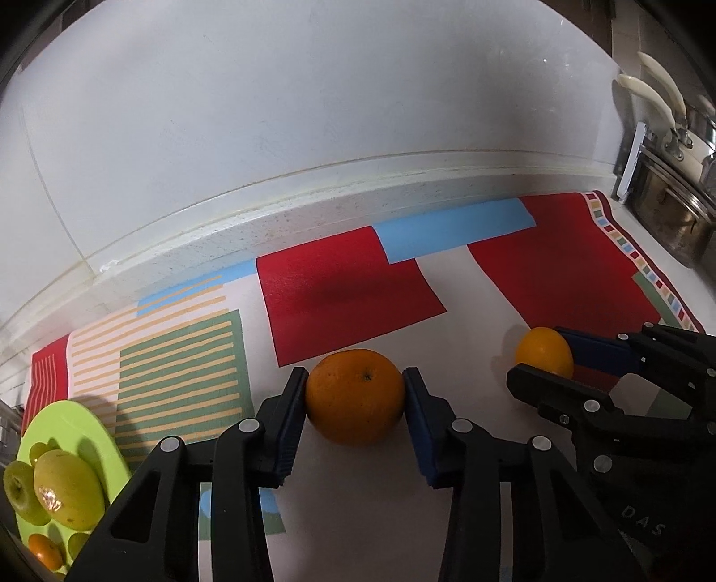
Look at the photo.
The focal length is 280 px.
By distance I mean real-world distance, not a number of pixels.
- Please determine how far apart point (288, 464) and point (426, 260) are. No need to be exact. Answer in a sentence.
- The actual distance between point (288, 464) and point (426, 260) is close to 16 centimetres.
- Find the depth of point (426, 260). No need to be exact. Answer in a sentence.
- The estimated depth of point (426, 260) from the camera is 19 centimetres.
- Is point (222, 161) less than 28 centimetres out from the lens? Return a boolean.
- true
- Depth reading at point (506, 393)? No need to be exact. Answer in a sentence.
- The estimated depth of point (506, 393) from the camera is 13 centimetres.
- Distance of point (288, 464) from the lens? No need to be exact. Answer in a sentence.
- The distance from the camera to point (288, 464) is 7 centimetres.
- Checking: how far is point (395, 517) from my camera right now? No need to be exact. Answer in a sentence.
- The distance from the camera to point (395, 517) is 9 centimetres.
- If you stretched a string from point (395, 517) straight to point (506, 393), how long would it be? No need to be exact. Tell me briefly.
- Straight-line distance, point (395, 517) to point (506, 393): 8 centimetres.
- Depth reading at point (190, 117)? No need to be exact. Answer in a sentence.
- Point (190, 117) appears at a camera distance of 12 centimetres.
